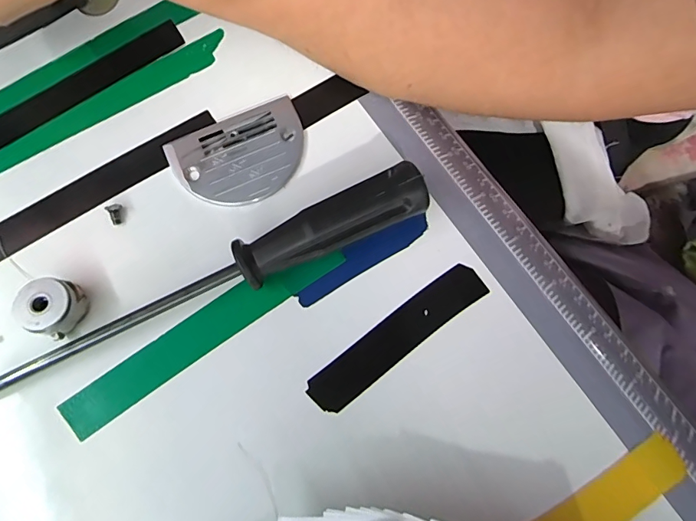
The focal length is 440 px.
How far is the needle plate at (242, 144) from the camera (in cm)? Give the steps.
Endpoints: (179, 181), (304, 130)
Physical size ≈ 6.3 cm
Size in the image = √((304 - 179)² + (181 - 130)²) = 135 px
Distance = focal length · physical size / size in the image = 440 · 6.3 / 135 = 20.5 cm
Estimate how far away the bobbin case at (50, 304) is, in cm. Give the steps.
Endpoints: (11, 308), (88, 308)
Physical size ≈ 3.2 cm
Size in the image = 88 - 11 = 77 px
Distance = focal length · physical size / size in the image = 440 · 3.2 / 77 = 18.3 cm
